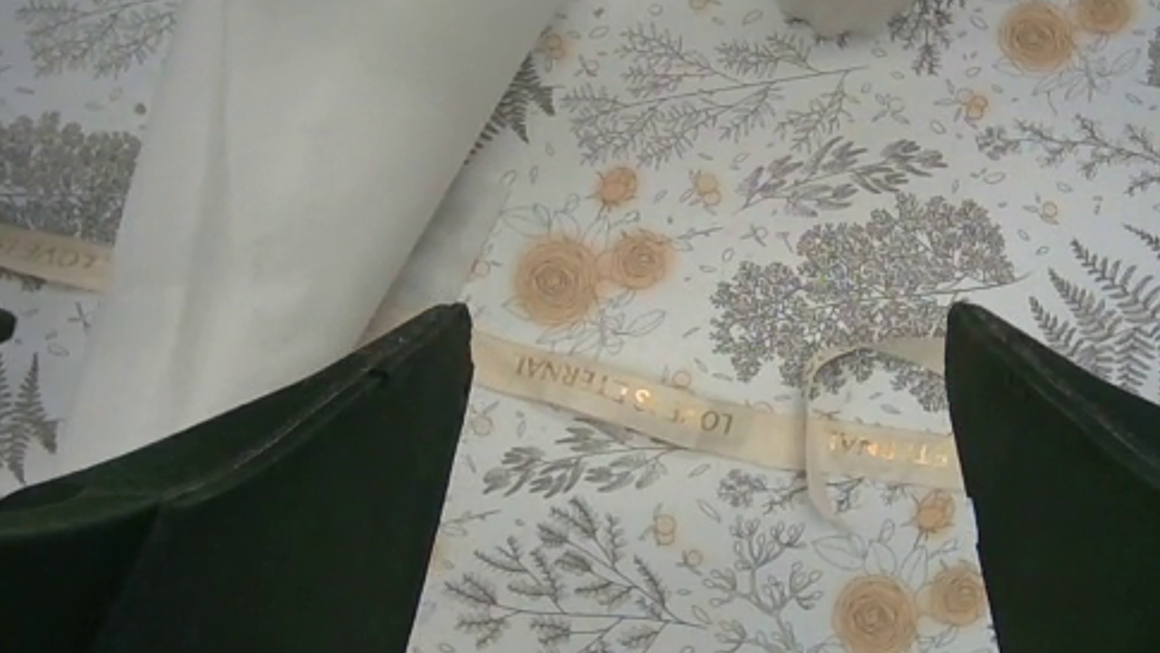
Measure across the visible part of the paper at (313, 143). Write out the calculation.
True size: about 13.7 cm
Edge pixels: (171, 57), (432, 216)
Size in the image = sqrt((432 - 171)^2 + (216 - 57)^2) = 306 px
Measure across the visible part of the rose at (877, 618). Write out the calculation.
True size: about 3.9 cm
Edge pixels: (833, 618), (917, 618)
Size in the image = 917 - 833 = 84 px
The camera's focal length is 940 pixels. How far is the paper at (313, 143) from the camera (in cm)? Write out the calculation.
Distance from the camera = focal length * true size / size in the image = 940 * 13.7 / 306 = 42.1 cm
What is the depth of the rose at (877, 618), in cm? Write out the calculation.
Distance from the camera = focal length * true size / size in the image = 940 * 3.9 / 84 = 43.6 cm
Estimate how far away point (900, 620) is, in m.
0.438
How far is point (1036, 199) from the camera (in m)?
0.478
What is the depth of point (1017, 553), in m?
0.113
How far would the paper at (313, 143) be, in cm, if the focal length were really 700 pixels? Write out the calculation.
Distance from the camera = focal length * true size / size in the image = 700 * 13.7 / 306 = 31.3 cm
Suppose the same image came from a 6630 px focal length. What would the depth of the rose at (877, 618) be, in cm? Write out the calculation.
Distance from the camera = focal length * true size / size in the image = 6630 * 3.9 / 84 = 307.8 cm
